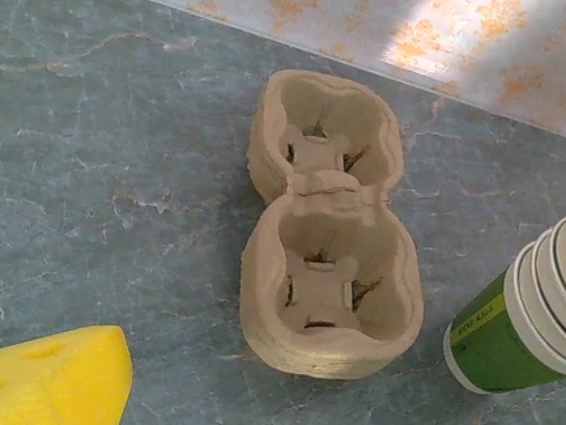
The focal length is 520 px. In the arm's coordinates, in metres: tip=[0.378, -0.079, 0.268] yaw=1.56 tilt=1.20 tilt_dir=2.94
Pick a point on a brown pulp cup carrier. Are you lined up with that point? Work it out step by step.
Brown pulp cup carrier: pixel (331, 294)
Spot straight below the gripper: below the image
Offset right in the image ≈ 0.076 m
Offset up in the image ≈ 0.118 m
Image right, in the arm's axes = (cos(yaw), sin(yaw)) = (cos(1.56), sin(1.56)) = (0.011, 1.000)
Image up, in the arm's axes = (-sin(yaw), cos(yaw)) = (-1.000, 0.011)
Move = offset right * image right + offset up * image up = 0.076 * (0.011, 1.000) + 0.118 * (-1.000, 0.011) = (-0.117, 0.077) m
Goal = tip + move = (0.378, -0.079) + (-0.117, 0.077) = (0.261, -0.002) m
Distance to move = sqrt((-0.117)^2 + 0.077^2) = 0.140 m
Lined up (within 0.02 m)? 0.140 >= 0.02, so no
